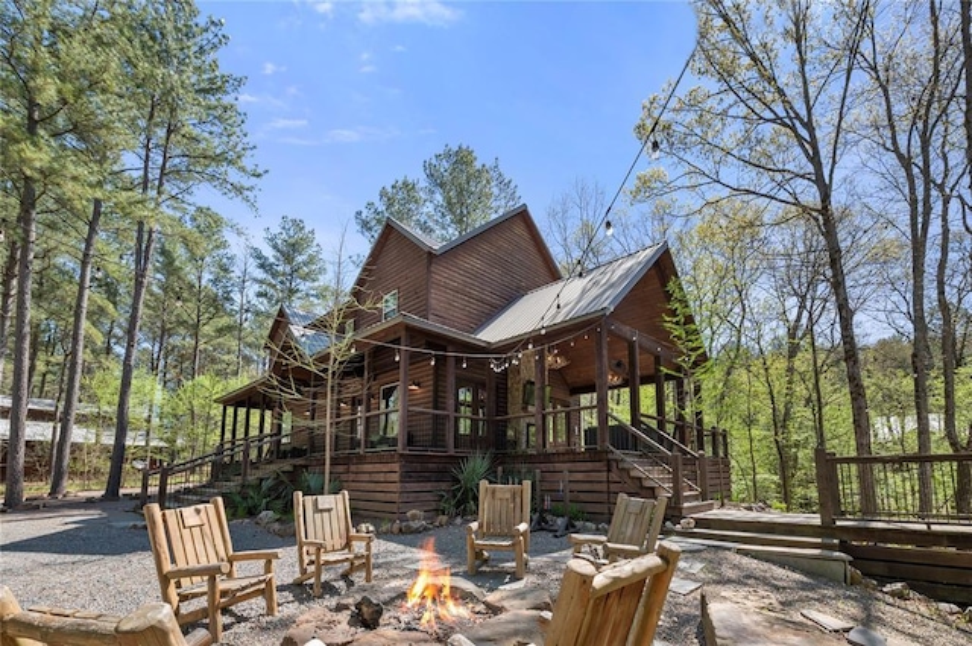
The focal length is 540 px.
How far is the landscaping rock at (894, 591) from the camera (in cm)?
611.3
